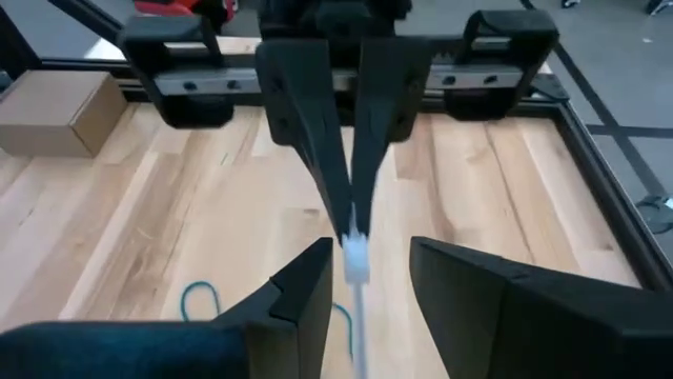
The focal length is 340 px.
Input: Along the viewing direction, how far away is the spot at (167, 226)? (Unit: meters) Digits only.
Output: 0.354
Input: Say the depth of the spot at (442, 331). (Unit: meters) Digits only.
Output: 0.088
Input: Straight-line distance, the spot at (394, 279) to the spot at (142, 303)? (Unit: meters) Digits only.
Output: 0.231
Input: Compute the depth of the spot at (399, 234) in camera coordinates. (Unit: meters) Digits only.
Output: 0.355
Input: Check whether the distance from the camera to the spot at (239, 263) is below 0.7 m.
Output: Yep
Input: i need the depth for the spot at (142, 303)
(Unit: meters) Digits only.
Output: 0.304
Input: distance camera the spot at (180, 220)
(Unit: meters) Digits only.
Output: 0.360
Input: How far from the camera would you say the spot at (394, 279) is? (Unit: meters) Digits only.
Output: 0.324
